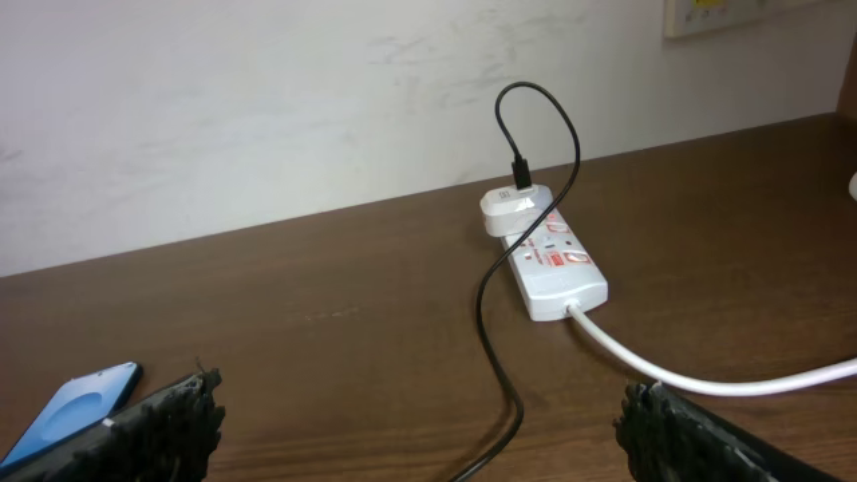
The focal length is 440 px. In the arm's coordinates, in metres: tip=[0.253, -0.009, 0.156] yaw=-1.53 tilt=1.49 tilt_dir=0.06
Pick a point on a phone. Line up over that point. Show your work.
Phone: pixel (87, 399)
Going straight down, the gripper lands: below the picture
Gap right in the picture: about -0.331 m
Gap up in the picture: about 0.184 m
Picture right, in the arm's axes = (cos(yaw), sin(yaw)) = (cos(-1.53), sin(-1.53)) = (0.041, -0.999)
Picture up, in the arm's axes = (-sin(yaw), cos(yaw)) = (0.999, 0.041)
Move = gap right * picture right + gap up * picture up = -0.331 * (0.041, -0.999) + 0.184 * (0.999, 0.041) = (0.170, 0.338) m
New position = tip + move = (0.253, -0.009) + (0.170, 0.338) = (0.423, 0.329) m
Length of the move = sqrt(0.170^2 + 0.338^2) = 0.378 m
Lined up before moving (within 0.02 m)? 0.378 >= 0.02, so no
